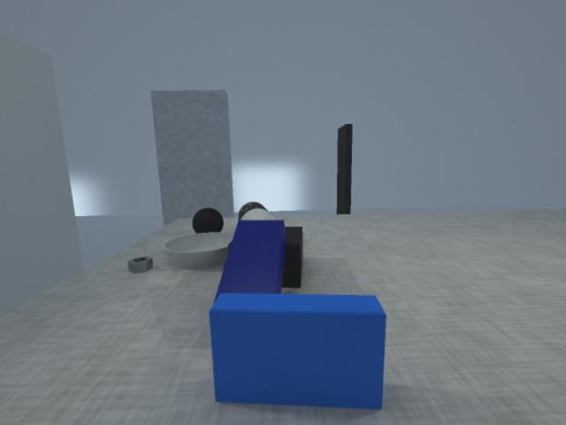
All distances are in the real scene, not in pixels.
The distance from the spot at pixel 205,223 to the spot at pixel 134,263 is 15.7 cm.
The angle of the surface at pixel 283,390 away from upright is 0°.
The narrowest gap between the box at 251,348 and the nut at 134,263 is 23.3 cm.
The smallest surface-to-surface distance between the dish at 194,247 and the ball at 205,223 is 4.3 cm.
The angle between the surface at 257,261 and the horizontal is 30°.
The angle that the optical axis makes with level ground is 10°.
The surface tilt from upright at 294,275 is 0°.
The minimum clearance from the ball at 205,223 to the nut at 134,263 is 12.6 cm.
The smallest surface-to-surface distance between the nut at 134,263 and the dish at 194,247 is 1.7 cm.
